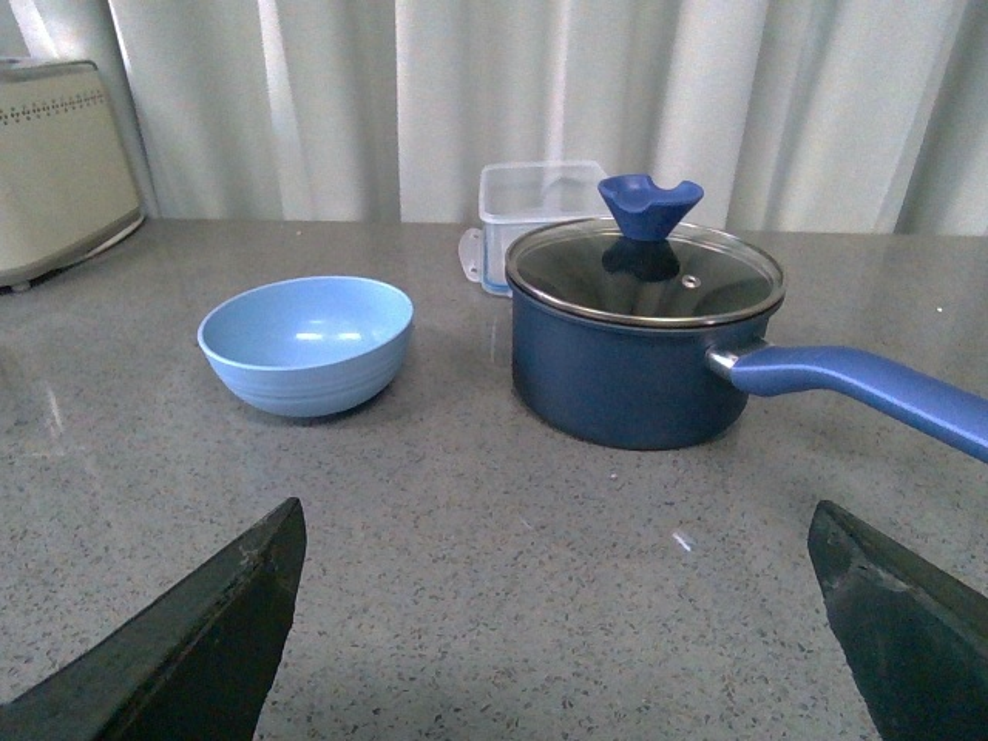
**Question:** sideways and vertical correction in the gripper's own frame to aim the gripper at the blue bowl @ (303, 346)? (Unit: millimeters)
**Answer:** left: 149mm and down: 135mm

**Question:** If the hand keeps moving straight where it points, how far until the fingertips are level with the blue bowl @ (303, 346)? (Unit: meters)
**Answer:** 0.323m

